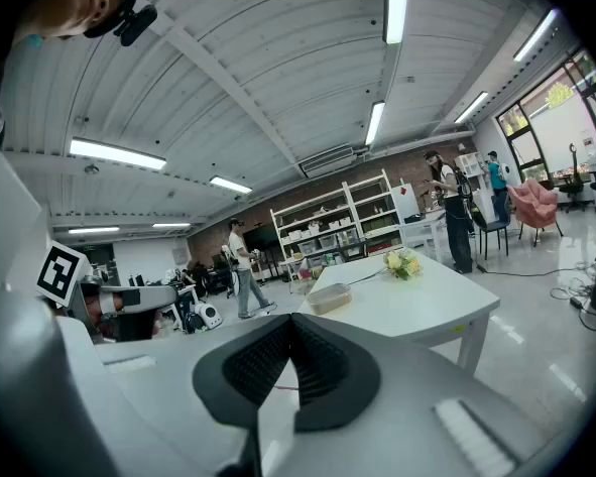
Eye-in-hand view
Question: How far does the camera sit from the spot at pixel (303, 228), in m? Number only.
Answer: 4.21

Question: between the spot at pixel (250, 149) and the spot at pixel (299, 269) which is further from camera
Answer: spot at pixel (299, 269)

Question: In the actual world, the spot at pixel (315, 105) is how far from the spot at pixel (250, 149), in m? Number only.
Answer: 1.37

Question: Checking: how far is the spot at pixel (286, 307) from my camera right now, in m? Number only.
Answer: 2.43

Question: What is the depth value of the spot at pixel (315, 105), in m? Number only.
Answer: 1.92

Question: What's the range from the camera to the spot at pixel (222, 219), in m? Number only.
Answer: 4.77

